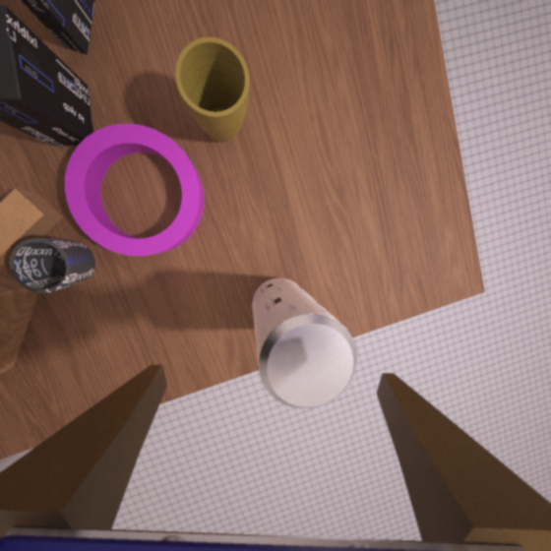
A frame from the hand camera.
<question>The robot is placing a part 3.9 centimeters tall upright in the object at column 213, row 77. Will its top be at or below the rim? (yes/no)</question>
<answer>yes</answer>
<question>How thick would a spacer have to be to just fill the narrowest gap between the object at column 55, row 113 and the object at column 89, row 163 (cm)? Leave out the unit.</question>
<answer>0.5</answer>
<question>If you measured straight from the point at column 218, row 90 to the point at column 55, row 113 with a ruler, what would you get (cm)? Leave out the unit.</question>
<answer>11.6</answer>
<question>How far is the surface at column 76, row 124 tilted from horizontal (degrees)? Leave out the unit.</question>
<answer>90</answer>
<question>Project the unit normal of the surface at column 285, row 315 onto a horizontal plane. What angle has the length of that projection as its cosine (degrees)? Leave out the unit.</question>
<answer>1</answer>
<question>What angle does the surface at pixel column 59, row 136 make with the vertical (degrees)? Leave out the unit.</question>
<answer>0</answer>
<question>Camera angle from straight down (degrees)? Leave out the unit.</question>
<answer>10</answer>
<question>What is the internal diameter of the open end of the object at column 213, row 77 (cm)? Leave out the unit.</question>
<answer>4.0</answer>
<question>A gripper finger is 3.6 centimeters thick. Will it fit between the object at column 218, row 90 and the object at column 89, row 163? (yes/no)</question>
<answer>no</answer>
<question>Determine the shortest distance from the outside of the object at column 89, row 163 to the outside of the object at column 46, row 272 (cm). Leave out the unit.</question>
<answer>1.5</answer>
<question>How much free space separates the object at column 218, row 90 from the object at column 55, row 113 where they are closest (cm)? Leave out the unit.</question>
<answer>8.7</answer>
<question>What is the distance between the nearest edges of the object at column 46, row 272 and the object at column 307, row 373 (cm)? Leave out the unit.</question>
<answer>14.6</answer>
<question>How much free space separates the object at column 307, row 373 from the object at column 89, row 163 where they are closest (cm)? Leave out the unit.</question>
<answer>8.0</answer>
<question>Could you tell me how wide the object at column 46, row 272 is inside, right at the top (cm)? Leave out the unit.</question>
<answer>3.6</answer>
